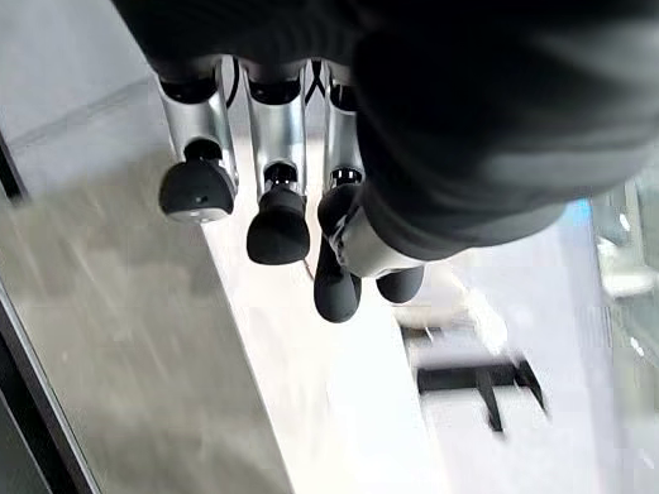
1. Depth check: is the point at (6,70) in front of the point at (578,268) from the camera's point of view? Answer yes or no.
no
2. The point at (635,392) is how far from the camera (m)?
approx. 0.633 metres
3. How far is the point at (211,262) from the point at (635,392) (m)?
approx. 0.738 metres
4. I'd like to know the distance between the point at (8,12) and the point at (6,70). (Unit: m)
approx. 0.099 metres
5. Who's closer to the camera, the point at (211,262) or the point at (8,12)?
the point at (211,262)
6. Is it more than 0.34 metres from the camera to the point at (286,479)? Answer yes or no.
no
